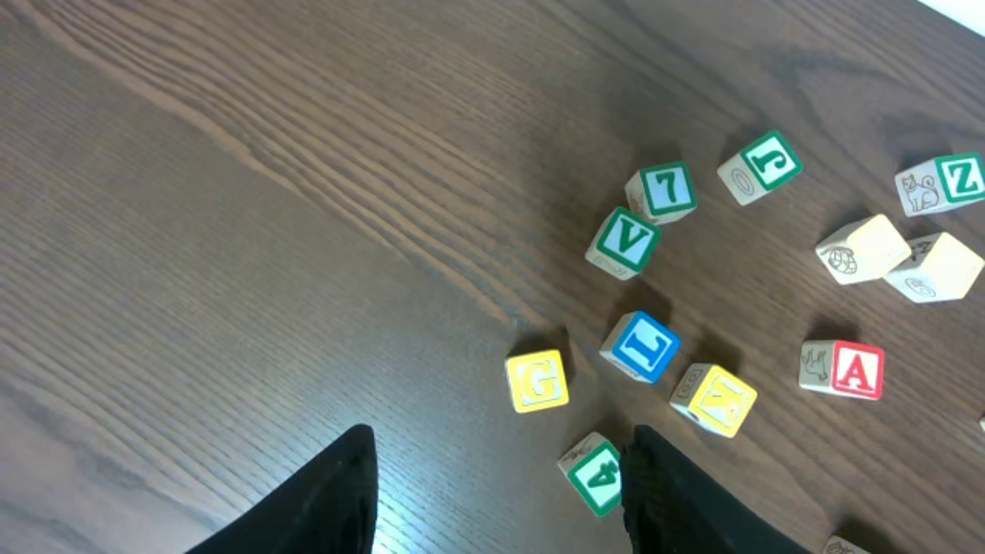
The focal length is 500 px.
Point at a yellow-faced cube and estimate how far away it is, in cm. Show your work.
Position in the image: (534, 370)
Edges: (531, 355), (542, 409)
Size in the image = √((542 − 531)² + (409 − 355)²) = 55 px
Real size ≈ 3.0 cm
Depth = focal length × real size ÷ size in the image = 500 × 3.0 ÷ 55 = 27.3 cm
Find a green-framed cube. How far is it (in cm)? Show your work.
Position in the image: (662, 197)
Edges: (630, 202), (693, 186)
Size in the image = √((693 − 630)² + (202 − 186)²) = 65 px
Real size ≈ 3.7 cm
Depth = focal length × real size ÷ size in the image = 500 × 3.7 ÷ 65 = 28.5 cm
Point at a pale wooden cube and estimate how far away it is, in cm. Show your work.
Position in the image: (934, 277)
Edges: (914, 300), (958, 241)
Size in the image = √((958 − 914)² + (300 − 241)²) = 74 px
Real size ≈ 4.2 cm
Depth = focal length × real size ÷ size in the image = 500 × 4.2 ÷ 74 = 28.4 cm
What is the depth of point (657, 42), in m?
0.341
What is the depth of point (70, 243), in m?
0.308
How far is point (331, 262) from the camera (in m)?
0.311
